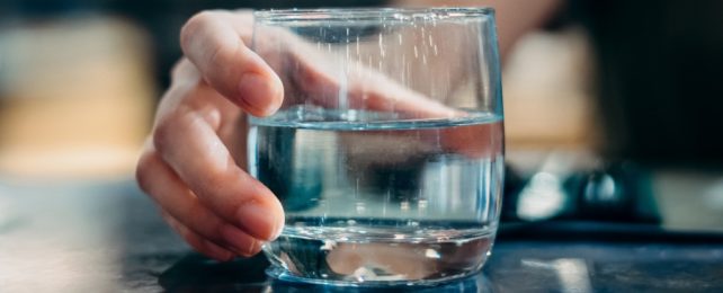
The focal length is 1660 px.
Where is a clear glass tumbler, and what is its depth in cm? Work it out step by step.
Position in the image: (381, 143)
Endpoints: (381, 10), (383, 283)
Span in pixels = √((383 - 381)² + (283 - 10)²) = 273 px
Real span ≈ 8.8 cm
Distance from the camera = focal length · real span / span in pixels = 1660 · 8.8 / 273 = 53.5 cm
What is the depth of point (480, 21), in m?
0.55
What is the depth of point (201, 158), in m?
0.58
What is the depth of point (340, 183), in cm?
53.1
